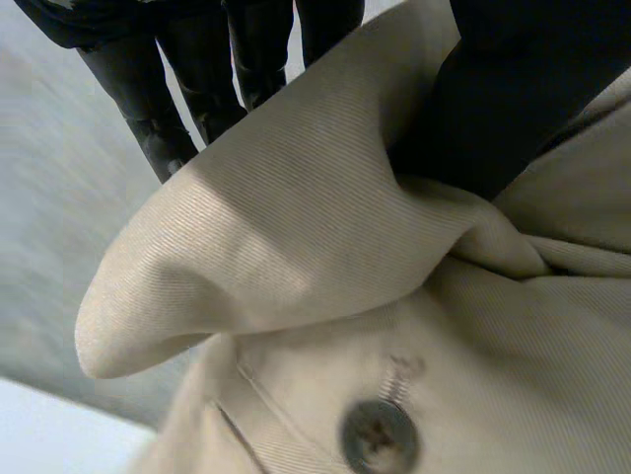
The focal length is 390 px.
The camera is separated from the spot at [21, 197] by 44.8 cm.
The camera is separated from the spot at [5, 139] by 43.9 cm.
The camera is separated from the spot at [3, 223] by 44.4 cm.
